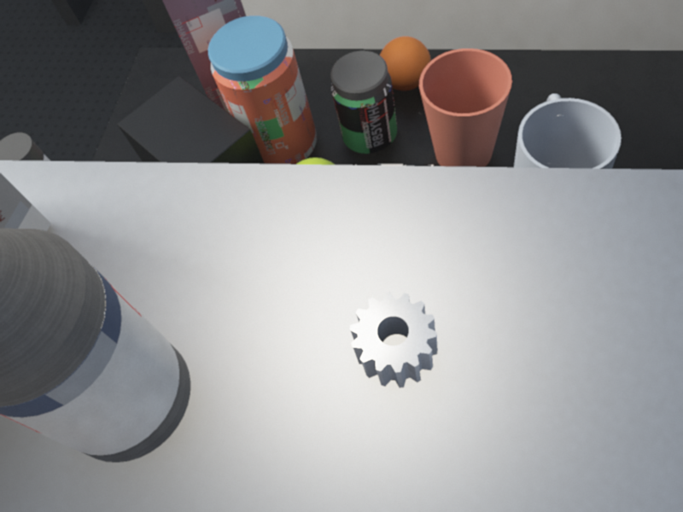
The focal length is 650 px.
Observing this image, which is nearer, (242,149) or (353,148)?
(242,149)

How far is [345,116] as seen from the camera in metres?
0.677

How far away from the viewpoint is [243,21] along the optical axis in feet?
2.084

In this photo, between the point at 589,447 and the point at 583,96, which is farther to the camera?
the point at 583,96

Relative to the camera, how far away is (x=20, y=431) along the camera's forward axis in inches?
12.02

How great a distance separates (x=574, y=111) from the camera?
0.587 meters

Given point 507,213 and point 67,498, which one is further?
point 507,213

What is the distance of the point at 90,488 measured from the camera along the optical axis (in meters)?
0.287

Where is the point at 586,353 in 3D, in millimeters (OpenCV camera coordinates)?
(107, 42, 283)

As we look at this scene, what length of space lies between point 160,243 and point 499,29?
0.858m

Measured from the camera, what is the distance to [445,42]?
3.561ft

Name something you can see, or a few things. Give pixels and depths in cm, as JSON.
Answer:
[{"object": "jar", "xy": [364, 101], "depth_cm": 65.4}, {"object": "cup", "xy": [464, 93], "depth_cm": 67.6}, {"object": "ball", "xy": [405, 61], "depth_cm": 71.6}, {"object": "gear", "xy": [390, 324], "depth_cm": 29.0}]

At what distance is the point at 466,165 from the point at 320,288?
15.70 inches

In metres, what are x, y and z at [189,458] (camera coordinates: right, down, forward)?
(-0.067, 0.089, 0.287)

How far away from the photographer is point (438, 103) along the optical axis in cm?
67.5

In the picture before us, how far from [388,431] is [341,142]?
19.89 inches

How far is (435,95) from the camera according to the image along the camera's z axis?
2.178 ft

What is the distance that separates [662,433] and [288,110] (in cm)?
48.8
